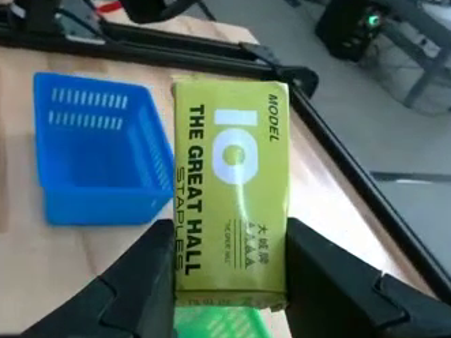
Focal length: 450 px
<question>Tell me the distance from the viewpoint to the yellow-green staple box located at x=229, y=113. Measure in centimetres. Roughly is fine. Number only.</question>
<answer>10</answer>
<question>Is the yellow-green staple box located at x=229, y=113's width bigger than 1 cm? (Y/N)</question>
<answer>Y</answer>
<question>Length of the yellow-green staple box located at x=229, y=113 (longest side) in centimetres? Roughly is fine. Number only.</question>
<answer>5</answer>
